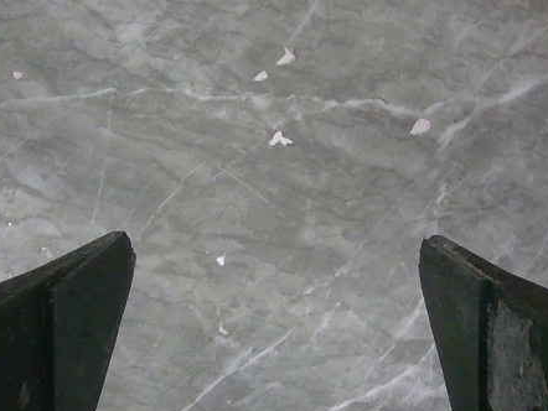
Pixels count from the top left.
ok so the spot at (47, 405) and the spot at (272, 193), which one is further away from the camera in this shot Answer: Checking the spot at (47, 405) against the spot at (272, 193), the farther from the camera turns out to be the spot at (272, 193).
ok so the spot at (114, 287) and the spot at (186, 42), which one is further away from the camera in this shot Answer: Checking the spot at (114, 287) against the spot at (186, 42), the farther from the camera turns out to be the spot at (186, 42).
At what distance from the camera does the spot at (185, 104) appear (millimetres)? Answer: The depth of the spot at (185, 104) is 242 mm.
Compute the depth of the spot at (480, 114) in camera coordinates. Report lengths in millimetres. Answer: The camera is separated from the spot at (480, 114) by 249 mm.
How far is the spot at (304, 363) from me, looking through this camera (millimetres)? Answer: The camera's distance to the spot at (304, 363) comes out to 256 mm.
